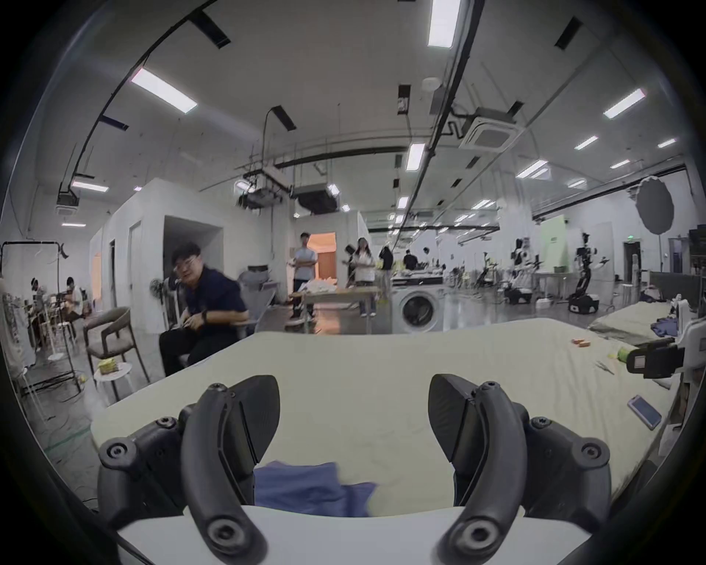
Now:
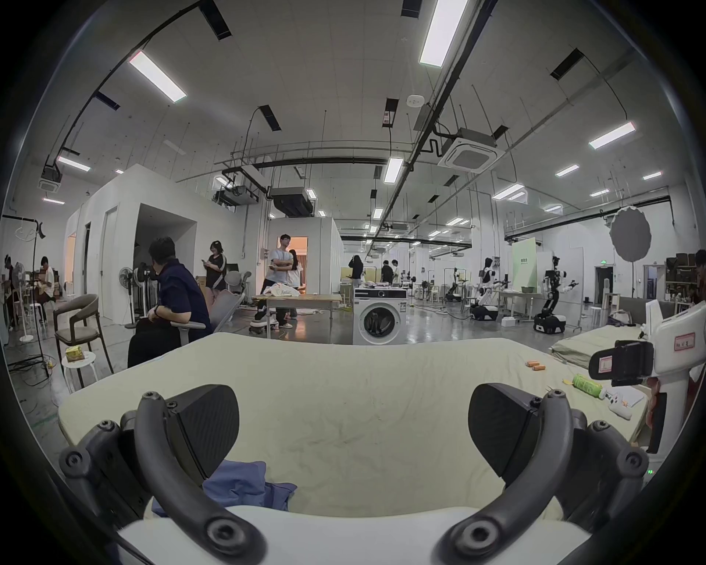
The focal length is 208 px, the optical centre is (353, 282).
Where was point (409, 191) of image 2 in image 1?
[431, 177]
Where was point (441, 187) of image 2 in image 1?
[463, 170]
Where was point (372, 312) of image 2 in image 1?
[410, 302]
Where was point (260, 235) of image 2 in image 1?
[287, 235]
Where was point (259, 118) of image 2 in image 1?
[272, 120]
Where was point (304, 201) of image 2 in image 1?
[328, 196]
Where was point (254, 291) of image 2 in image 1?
[286, 290]
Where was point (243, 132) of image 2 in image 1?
[259, 135]
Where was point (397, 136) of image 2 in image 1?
[415, 122]
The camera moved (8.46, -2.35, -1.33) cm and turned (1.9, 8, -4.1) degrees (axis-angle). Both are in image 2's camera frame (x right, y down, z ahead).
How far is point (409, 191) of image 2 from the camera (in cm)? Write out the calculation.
Same point in image 1: (431, 177)
Lens distortion: too large to triangulate
Depth ~ 898.8 cm
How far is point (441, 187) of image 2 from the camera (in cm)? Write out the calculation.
Same point in image 1: (463, 170)
Lens distortion: too large to triangulate
Depth ~ 829.6 cm
